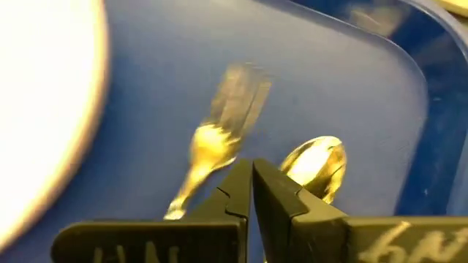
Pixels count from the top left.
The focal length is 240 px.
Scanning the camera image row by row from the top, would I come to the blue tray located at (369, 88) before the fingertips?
Yes
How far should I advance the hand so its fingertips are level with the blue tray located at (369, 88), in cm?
5.6 centimetres
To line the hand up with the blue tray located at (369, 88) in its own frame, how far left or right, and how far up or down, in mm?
77 millimetres to the right, then 27 millimetres up
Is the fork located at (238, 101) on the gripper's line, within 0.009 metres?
No
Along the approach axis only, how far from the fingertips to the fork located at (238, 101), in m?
0.053 metres
